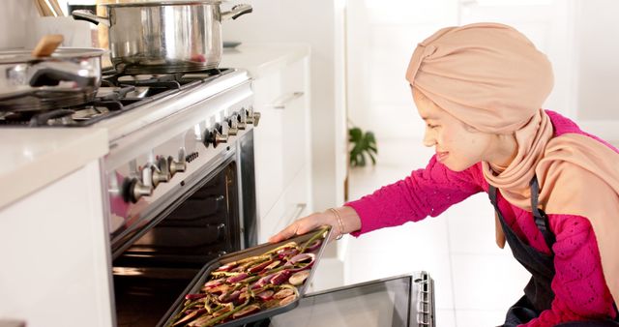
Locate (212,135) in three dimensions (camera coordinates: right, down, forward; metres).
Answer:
(-0.19, -0.05, 1.61)

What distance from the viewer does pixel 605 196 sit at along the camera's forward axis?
4.48 feet

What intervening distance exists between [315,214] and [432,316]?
14.7 inches

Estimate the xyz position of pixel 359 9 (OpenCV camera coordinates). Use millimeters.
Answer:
(341, -1057, 5539)

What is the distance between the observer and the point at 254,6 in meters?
2.92

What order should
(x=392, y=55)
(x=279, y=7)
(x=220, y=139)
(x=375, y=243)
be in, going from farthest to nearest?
1. (x=392, y=55)
2. (x=375, y=243)
3. (x=279, y=7)
4. (x=220, y=139)

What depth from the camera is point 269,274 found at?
4.46 feet

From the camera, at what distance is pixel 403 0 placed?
18.2 feet

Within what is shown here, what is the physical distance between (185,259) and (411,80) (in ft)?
2.01

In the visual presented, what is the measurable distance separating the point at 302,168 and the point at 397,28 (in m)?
3.00

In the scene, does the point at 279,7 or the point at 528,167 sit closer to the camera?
the point at 528,167

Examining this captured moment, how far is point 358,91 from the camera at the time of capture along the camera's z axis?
5.70 m

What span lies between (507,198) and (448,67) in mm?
313

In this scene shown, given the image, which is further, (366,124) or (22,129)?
(366,124)

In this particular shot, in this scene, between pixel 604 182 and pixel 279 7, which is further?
pixel 279 7

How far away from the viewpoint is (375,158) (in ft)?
17.9

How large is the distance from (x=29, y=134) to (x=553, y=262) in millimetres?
974

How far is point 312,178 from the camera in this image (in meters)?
3.09

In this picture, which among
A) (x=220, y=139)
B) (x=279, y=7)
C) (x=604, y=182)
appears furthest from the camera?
(x=279, y=7)

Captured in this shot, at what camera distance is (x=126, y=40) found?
1.78 m

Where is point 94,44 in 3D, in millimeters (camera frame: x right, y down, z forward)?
(-547, -304, 2057)

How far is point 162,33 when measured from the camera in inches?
69.9

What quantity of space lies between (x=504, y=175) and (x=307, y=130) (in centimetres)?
149
